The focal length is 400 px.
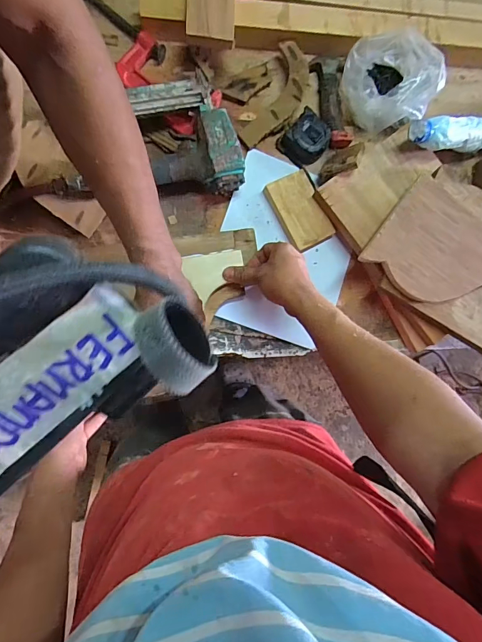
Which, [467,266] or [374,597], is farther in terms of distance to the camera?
[467,266]

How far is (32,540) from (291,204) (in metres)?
0.551

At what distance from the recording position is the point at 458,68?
0.712 m

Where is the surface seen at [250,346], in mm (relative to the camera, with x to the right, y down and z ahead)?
(14, 41, 627)

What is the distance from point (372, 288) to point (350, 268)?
0.166 feet

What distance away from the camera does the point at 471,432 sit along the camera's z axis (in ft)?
1.079

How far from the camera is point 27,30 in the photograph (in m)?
0.299

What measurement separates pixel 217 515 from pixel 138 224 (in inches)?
11.21

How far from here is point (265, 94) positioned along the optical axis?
0.650 meters

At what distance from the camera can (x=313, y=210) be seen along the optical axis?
0.636 metres

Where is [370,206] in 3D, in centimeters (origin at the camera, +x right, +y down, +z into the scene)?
(20.4, -18.2, 62.9)

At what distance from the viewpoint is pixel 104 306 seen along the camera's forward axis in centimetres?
11.1

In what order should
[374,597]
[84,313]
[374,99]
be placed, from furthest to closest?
1. [374,99]
2. [374,597]
3. [84,313]

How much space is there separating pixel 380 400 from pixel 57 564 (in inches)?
14.42

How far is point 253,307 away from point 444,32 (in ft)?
1.847

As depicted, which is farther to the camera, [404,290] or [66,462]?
[404,290]

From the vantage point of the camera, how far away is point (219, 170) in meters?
0.568

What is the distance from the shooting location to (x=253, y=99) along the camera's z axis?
2.128 ft

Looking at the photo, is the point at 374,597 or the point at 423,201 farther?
the point at 423,201

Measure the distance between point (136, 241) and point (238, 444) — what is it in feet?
0.911

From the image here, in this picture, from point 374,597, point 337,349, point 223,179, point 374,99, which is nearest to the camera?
point 374,597

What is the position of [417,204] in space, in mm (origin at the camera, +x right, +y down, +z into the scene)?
(261, -172, 590)

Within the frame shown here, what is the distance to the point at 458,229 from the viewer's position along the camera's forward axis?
1.987ft
